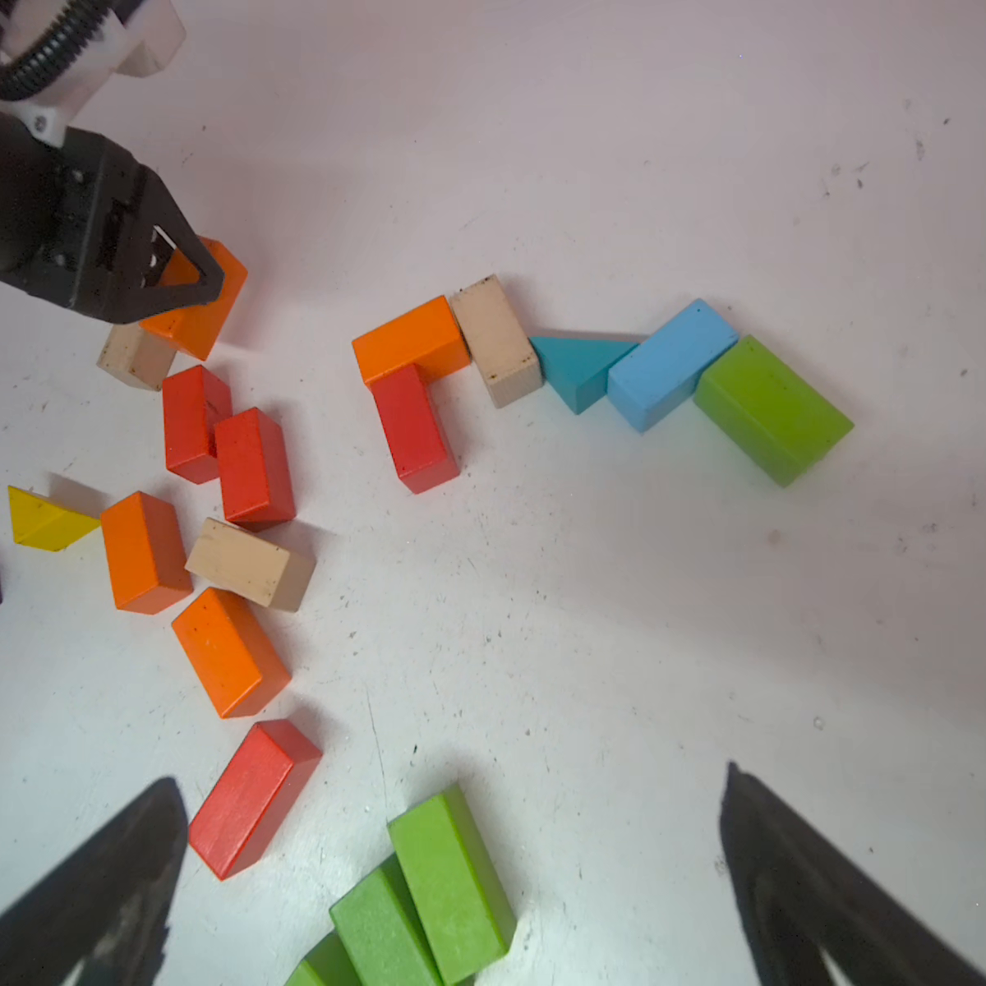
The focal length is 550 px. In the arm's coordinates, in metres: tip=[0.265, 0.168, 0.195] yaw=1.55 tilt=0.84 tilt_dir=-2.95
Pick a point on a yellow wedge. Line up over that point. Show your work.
Yellow wedge: pixel (45, 520)
Where the gripper would land: (550, 744)
Gap right in the picture ≈ -0.296 m
Gap up in the picture ≈ 0.113 m
Picture right, in the arm's axes = (cos(yaw), sin(yaw)) = (cos(1.55), sin(1.55)) = (0.021, 1.000)
Picture up, in the arm's axes = (-sin(yaw), cos(yaw)) = (-1.000, 0.021)
Move = gap right × picture right + gap up × picture up = -0.296 × (0.021, 1.000) + 0.113 × (-1.000, 0.021) = (-0.119, -0.294) m
New position = tip + move = (0.265, 0.168) + (-0.119, -0.294) = (0.146, -0.126) m
Distance to move = √((-0.119)² + (-0.294)²) = 0.317 m
Lined up before moving (within 0.02 m)? 0.317 ≥ 0.02, so no
